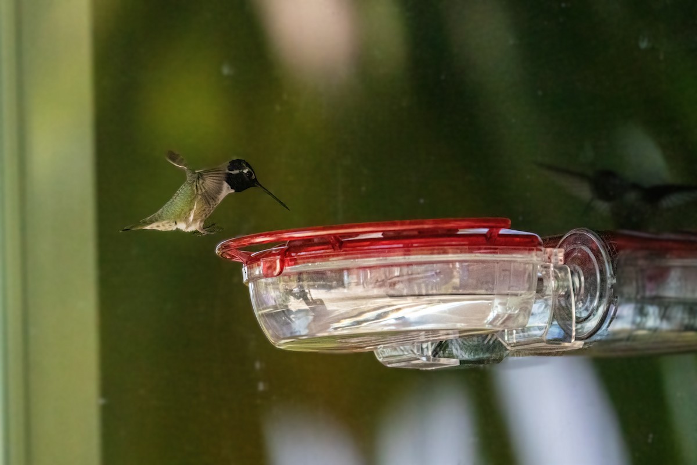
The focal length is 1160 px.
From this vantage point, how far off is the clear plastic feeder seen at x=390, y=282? 0.518 m
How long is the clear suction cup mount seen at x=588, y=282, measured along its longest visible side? 0.052 m
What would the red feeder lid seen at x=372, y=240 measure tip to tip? 0.139 m
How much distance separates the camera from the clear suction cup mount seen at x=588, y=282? 0.562 m
